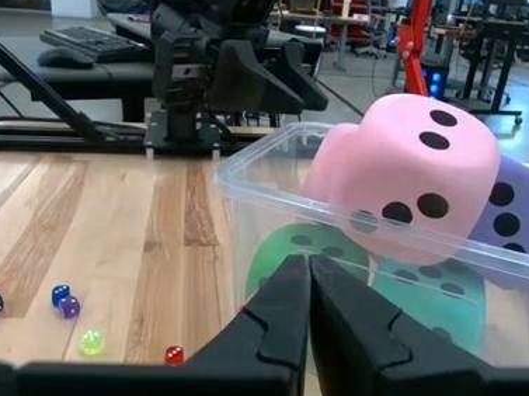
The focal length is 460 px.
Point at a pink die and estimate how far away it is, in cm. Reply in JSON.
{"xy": [409, 169], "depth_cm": 24.7}
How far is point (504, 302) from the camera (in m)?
0.27
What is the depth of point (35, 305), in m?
0.40
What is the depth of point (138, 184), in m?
0.64
